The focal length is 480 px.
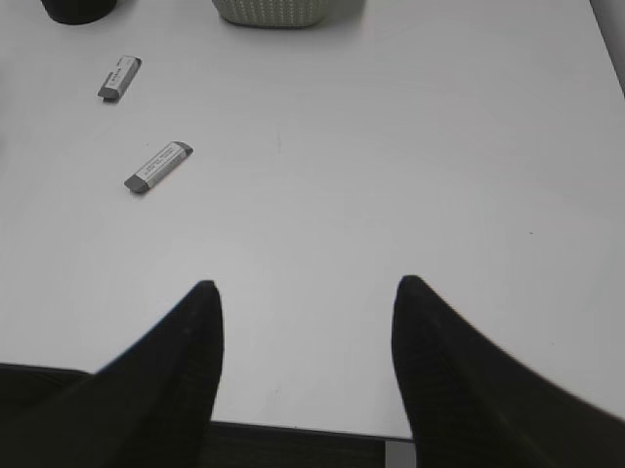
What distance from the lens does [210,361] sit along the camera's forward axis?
10.7cm

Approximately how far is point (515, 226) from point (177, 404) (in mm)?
353

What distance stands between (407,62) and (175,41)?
0.242 metres

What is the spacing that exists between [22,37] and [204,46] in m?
0.194

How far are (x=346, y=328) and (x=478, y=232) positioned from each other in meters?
0.133

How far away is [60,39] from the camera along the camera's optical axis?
0.506 m

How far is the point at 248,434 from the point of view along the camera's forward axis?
315 mm

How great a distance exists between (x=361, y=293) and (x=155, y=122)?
9.82 inches

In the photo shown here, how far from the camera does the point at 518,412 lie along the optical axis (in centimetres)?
6.6

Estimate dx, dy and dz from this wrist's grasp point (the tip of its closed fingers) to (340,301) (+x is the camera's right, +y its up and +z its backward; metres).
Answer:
(0.020, -0.037, -0.229)

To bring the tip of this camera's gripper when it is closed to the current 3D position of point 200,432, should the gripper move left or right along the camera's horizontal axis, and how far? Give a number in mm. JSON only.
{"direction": "left", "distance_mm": 23}

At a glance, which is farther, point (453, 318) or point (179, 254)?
point (179, 254)

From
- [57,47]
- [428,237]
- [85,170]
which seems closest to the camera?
[428,237]

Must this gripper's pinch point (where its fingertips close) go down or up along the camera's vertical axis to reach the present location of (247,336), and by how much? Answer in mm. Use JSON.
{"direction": "down", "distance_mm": 60}

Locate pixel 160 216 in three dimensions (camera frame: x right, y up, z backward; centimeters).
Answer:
(-12.5, -0.1, -39.0)

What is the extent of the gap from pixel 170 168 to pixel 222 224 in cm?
7.4

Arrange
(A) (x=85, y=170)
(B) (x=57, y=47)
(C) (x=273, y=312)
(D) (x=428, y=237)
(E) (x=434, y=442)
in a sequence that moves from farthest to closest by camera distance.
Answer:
1. (B) (x=57, y=47)
2. (A) (x=85, y=170)
3. (D) (x=428, y=237)
4. (C) (x=273, y=312)
5. (E) (x=434, y=442)

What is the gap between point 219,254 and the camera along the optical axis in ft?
1.219

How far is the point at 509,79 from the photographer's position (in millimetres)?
472

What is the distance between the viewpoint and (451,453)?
0.266 ft

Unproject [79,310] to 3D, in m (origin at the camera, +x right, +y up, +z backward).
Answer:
(-0.170, -0.068, -0.349)

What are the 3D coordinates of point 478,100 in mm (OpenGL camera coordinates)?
(155, 110, -457)

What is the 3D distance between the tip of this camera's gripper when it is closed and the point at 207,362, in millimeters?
28

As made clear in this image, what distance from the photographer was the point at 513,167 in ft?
1.362

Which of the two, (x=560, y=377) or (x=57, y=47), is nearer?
(x=560, y=377)

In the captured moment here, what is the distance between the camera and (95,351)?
333 millimetres
